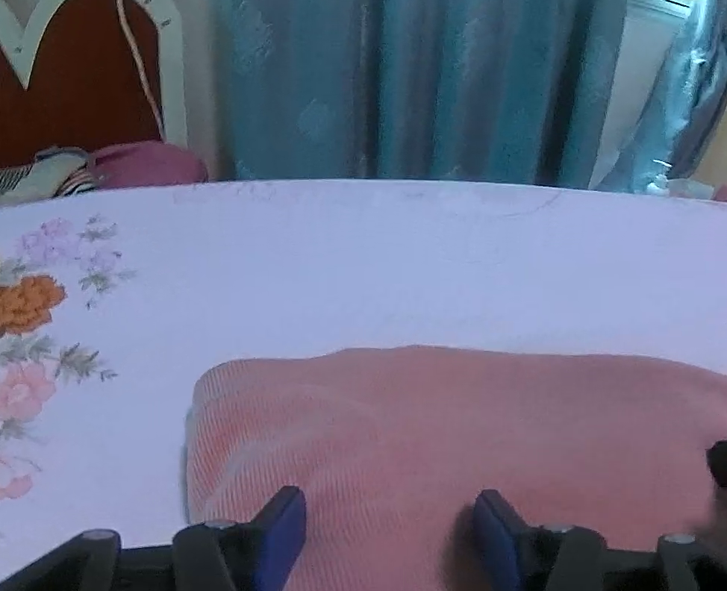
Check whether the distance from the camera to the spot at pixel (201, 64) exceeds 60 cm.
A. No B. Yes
B
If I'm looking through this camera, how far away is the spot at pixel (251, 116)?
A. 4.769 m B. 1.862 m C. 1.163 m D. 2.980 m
C
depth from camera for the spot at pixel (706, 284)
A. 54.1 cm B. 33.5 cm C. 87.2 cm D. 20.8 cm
B
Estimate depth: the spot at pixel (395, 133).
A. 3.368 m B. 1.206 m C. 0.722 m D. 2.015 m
B
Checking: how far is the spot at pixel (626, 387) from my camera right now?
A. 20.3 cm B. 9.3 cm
A
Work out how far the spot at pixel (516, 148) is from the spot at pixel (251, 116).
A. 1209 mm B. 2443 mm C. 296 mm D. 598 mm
D
